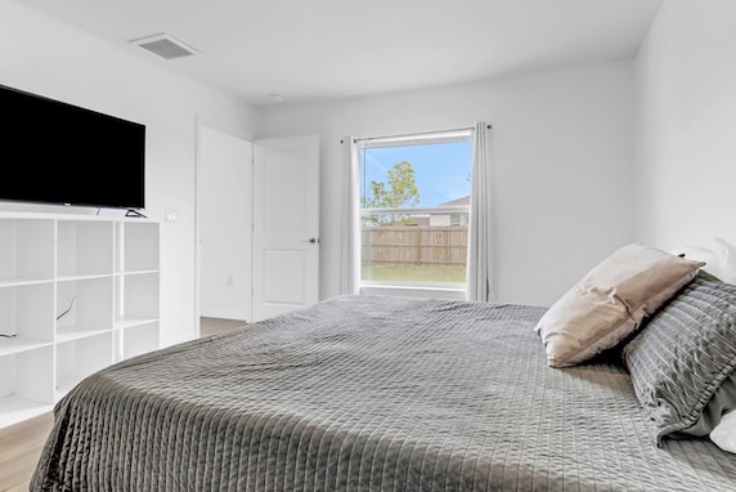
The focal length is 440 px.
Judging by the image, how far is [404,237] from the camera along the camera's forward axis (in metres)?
4.55

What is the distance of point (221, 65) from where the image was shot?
3.79 m

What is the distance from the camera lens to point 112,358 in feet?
10.0

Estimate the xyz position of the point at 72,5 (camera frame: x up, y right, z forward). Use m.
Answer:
(1.52, -1.87, 2.84)

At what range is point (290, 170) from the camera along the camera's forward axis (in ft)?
15.8

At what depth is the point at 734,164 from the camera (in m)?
1.75

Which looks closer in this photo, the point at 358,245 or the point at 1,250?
the point at 1,250

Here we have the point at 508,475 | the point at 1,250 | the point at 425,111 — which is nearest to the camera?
the point at 508,475

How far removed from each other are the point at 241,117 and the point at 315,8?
2.18m

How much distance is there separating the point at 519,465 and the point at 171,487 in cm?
76

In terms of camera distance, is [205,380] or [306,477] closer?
[306,477]

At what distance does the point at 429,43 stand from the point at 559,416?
3027 mm

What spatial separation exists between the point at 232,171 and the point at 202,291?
1.64m

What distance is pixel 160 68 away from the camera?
382 cm

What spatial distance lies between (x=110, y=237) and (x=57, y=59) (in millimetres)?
1253

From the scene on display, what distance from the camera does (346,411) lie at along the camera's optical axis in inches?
37.6

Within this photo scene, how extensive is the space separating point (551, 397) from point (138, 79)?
3853mm

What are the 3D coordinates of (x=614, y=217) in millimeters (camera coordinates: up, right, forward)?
(242, 2075, 3722)

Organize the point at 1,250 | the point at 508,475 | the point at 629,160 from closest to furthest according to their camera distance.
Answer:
the point at 508,475
the point at 1,250
the point at 629,160

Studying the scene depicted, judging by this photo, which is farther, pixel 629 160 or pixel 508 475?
pixel 629 160

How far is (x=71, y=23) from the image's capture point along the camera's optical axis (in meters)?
3.08

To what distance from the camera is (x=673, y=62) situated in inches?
100

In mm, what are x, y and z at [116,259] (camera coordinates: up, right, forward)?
(-96, -1765, 3116)
